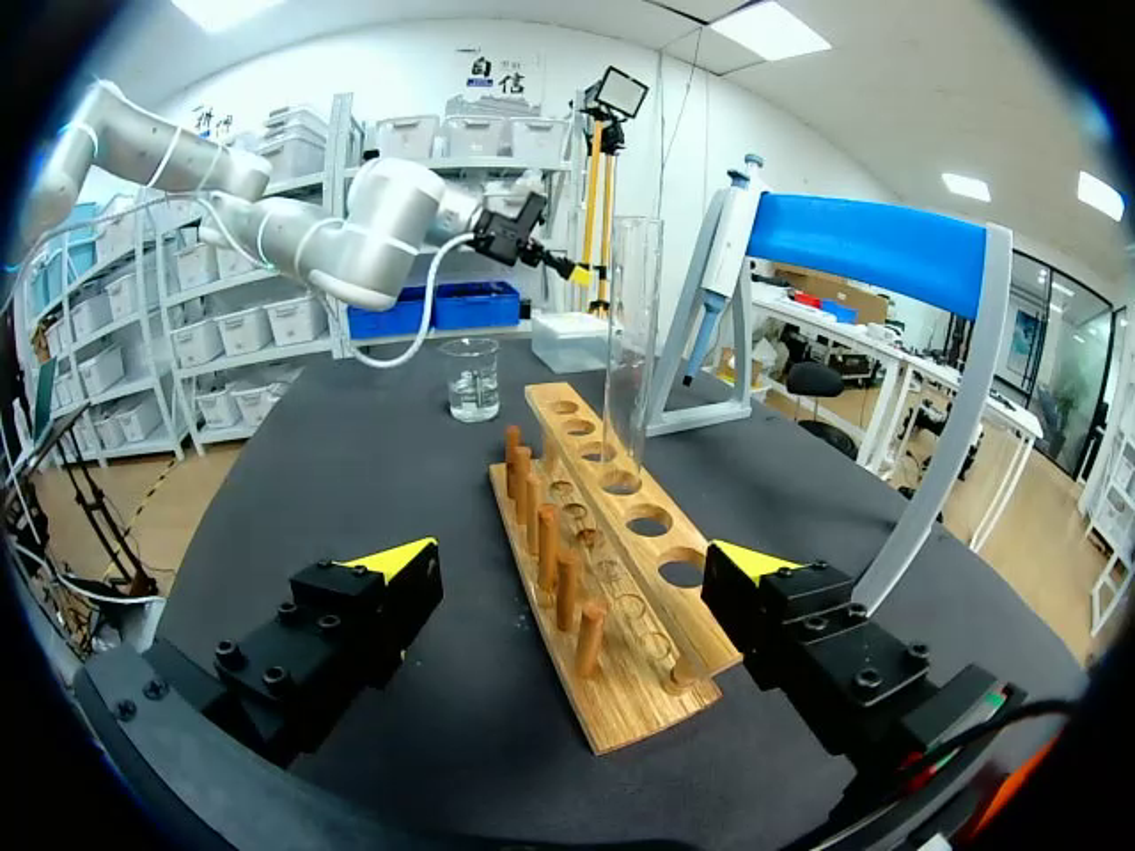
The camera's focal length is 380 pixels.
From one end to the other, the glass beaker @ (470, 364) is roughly nine centimetres.
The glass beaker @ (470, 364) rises eight centimetres from the table.
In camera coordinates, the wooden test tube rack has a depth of sixteen centimetres.
